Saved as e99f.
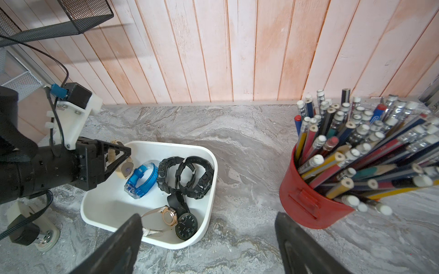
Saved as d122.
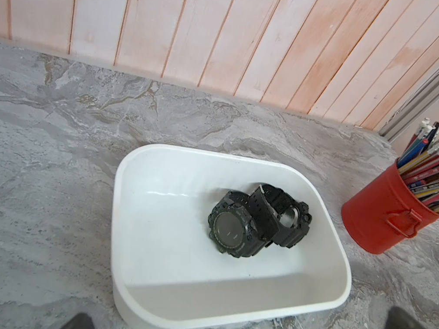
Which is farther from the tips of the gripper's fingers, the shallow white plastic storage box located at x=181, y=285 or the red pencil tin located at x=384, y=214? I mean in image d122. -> red pencil tin
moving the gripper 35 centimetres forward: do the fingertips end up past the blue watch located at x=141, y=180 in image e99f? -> Yes
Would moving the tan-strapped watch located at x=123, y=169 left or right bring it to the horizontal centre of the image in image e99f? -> right
